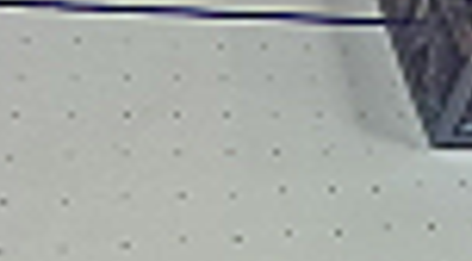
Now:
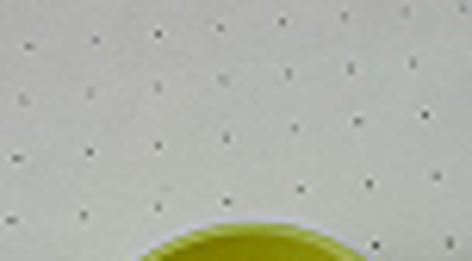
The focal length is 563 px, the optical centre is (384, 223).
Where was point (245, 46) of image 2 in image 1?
[146, 171]
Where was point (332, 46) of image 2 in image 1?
[218, 175]
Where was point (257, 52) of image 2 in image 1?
[156, 176]
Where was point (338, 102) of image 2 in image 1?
[221, 221]
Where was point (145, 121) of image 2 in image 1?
[54, 229]
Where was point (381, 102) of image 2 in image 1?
[256, 222]
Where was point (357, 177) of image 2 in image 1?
out of view
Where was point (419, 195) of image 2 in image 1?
out of view
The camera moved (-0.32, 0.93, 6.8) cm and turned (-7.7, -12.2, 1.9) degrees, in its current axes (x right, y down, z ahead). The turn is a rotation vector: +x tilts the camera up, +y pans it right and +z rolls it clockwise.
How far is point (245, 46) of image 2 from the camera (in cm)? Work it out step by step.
In image 1: (146, 171)
Lens distortion: small
Corrected for the turn = (146, 171) rotated by (7.7, 12.2, -1.9) degrees = (272, 105)
Shift in y = 105 - 46 = 59 px
Pixels from centre = 105 - 223 = -118 px
Depth = (focal length * move down - pixels from centre * move ahead) / shift = (563 * 0.93 - (-118) * 6.8) / 59 = (523.59 - (-802.4)) / 59 = 1325.99 / 59 = 22.5 cm
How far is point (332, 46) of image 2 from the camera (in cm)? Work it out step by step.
In image 1: (218, 175)
Lens distortion: small
Corrected for the turn = (218, 175) rotated by (7.7, 12.2, -1.9) degrees = (338, 104)
Shift in y = 104 - 46 = 58 px
Pixels from centre = 104 - 223 = -119 px
Depth = (focal length * move down - pixels from centre * move ahead) / shift = (563 * 0.93 - (-119) * 6.8) / 58 = (523.59 - (-809.2)) / 58 = 1332.79 / 58 = 23.0 cm
